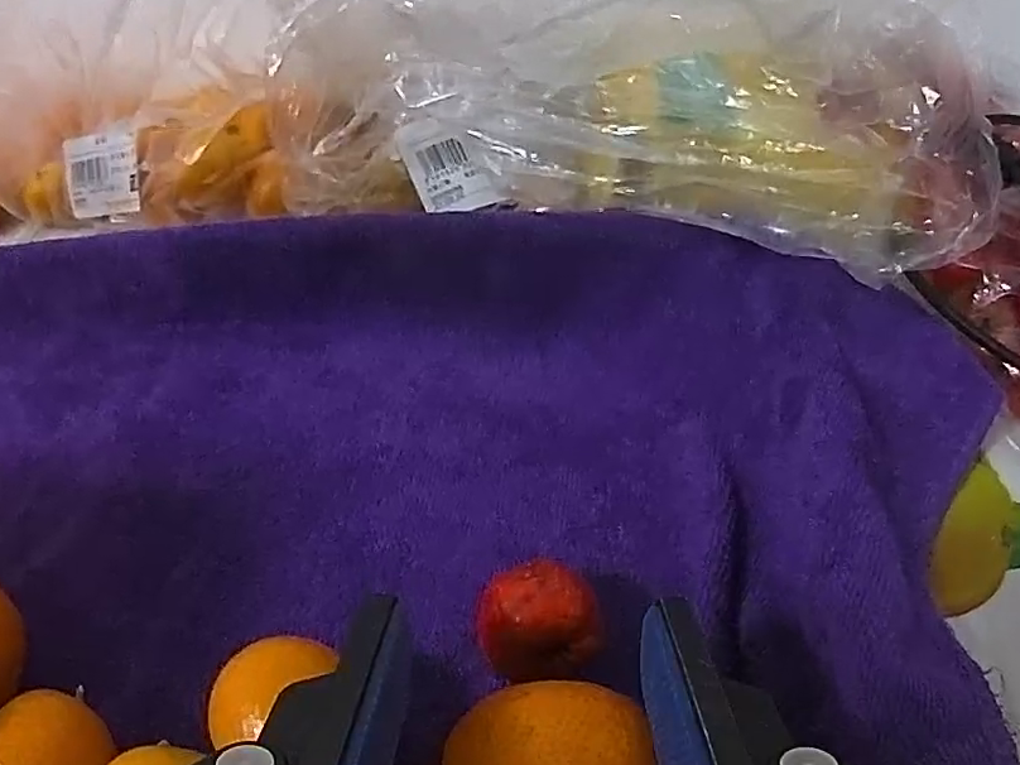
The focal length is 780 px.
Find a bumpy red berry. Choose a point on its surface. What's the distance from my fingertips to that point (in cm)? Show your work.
Where the fingertips would meet: at (533, 636), depth ≈ 12.9 cm
Bumpy red berry: at (540, 620), depth ≈ 14.4 cm
Ahead = object depth − fingertip depth = 14.4 − 12.9 = 1.5 cm
Right of the fingertips ≈ 0.2 cm
Down from the fingertips ≈ 0.1 cm
Straight-line distance = √(ahead² + right² + down²) = √(1.5² + 0.2² + 0.1²) = 1.5 cm
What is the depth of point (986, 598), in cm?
16.1
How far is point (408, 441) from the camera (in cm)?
20.5
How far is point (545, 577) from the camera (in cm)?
14.9
